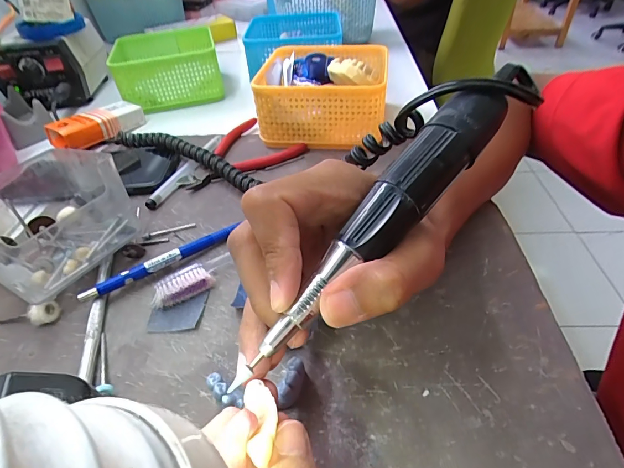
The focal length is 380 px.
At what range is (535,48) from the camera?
2.290 m

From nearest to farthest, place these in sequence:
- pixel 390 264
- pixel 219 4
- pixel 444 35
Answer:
1. pixel 390 264
2. pixel 219 4
3. pixel 444 35

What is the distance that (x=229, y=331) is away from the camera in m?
0.233

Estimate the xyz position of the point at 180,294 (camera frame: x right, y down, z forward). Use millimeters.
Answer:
(-86, 39, 245)

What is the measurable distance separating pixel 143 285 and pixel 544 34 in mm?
2809

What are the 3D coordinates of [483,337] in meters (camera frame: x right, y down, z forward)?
(0.100, 0.060, 0.219)

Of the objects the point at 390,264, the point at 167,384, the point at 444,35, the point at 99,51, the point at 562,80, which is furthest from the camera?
the point at 444,35

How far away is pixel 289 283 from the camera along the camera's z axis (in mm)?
144

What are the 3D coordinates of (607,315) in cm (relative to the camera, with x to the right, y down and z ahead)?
(100.1, 27.5, 127.9)

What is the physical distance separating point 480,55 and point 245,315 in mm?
1153

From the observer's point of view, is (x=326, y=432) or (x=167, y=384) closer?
(x=326, y=432)

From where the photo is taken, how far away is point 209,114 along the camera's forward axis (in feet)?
1.635

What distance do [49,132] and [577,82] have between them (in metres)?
0.508

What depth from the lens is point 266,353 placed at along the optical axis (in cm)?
14.4

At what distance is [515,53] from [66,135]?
8.631ft

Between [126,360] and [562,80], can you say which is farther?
[562,80]

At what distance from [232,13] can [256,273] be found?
841 millimetres

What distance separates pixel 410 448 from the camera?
0.179 meters

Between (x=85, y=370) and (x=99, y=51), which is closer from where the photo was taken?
(x=85, y=370)

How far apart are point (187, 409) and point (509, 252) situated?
0.229 metres

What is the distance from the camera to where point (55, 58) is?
457mm

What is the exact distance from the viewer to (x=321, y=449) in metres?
0.180

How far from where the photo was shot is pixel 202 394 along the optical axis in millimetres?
203
